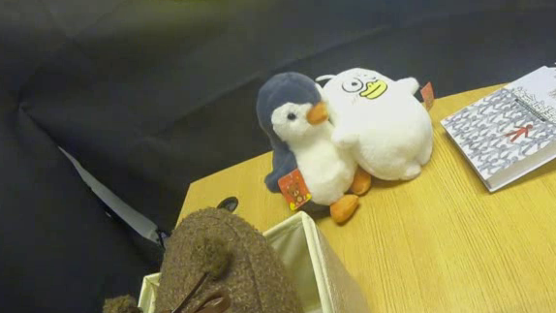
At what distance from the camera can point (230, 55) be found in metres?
0.68

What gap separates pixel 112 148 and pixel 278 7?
578mm

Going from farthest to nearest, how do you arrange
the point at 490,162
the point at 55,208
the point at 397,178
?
1. the point at 55,208
2. the point at 397,178
3. the point at 490,162

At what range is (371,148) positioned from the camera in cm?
41.7

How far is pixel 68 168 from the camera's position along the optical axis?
2.522ft

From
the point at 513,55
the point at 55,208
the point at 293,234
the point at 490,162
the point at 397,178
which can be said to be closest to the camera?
the point at 293,234

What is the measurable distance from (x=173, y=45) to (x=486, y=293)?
76.2cm

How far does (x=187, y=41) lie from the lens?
65.8cm

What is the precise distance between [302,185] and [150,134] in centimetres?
51.7

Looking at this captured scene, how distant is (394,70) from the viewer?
67.7cm

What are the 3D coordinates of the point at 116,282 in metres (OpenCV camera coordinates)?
(-0.465, 0.375, 0.746)

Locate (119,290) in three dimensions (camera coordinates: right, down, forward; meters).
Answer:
(-0.459, 0.401, 0.743)

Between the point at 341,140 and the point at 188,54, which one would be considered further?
the point at 188,54

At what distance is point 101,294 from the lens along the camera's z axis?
0.69 meters

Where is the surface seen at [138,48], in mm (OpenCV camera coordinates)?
(-317, -307, 656)

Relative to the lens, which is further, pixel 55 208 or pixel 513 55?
pixel 55 208

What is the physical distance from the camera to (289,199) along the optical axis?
417mm

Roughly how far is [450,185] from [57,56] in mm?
899

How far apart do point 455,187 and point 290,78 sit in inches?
10.95

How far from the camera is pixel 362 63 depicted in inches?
26.69

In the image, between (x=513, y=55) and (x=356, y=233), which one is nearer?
(x=356, y=233)

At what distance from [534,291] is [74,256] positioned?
3.085 ft

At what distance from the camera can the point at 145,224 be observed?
958 mm
